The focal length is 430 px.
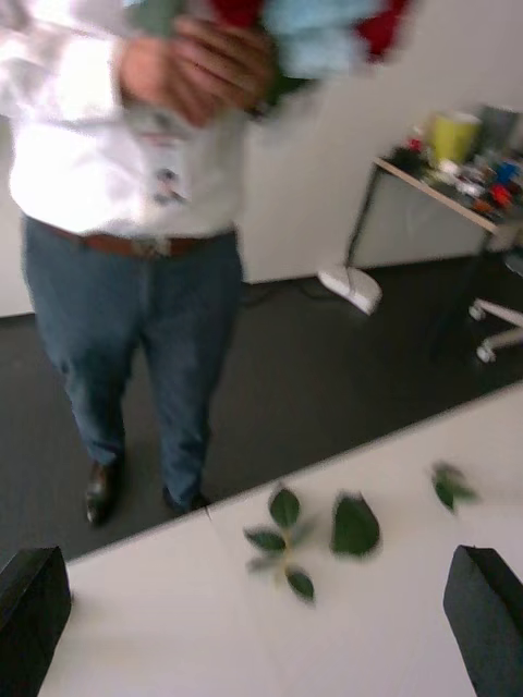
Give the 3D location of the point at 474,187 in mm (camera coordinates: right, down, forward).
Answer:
(984, -737, 1938)

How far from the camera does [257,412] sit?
1.704 metres

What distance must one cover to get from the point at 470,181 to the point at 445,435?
174.2 centimetres

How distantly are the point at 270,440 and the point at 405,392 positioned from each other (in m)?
0.709

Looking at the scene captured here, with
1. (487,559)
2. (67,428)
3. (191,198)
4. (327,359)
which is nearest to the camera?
(487,559)

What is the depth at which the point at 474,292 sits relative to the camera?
276.0cm

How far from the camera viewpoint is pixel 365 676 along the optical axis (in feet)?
1.530

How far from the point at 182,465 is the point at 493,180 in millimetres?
2008

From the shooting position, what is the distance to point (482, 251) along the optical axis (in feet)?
5.764

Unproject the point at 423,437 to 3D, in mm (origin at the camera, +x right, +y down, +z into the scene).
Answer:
(287, 155, 745)

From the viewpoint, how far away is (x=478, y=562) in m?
0.095

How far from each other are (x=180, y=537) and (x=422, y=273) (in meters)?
2.641

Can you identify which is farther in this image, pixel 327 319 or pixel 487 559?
pixel 327 319

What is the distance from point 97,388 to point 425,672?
2.396 feet

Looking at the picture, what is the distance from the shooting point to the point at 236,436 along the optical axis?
1602mm

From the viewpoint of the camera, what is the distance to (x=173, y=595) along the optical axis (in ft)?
1.645

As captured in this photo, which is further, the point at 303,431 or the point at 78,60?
the point at 303,431

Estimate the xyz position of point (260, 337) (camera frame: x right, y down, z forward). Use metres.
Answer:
(0.008, -0.056, 2.069)

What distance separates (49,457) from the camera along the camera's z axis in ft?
4.744

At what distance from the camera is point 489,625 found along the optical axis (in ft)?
0.290

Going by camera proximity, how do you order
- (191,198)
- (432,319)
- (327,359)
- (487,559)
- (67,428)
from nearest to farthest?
1. (487,559)
2. (191,198)
3. (67,428)
4. (327,359)
5. (432,319)

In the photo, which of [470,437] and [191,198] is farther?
[470,437]

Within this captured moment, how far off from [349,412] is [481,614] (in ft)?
5.669
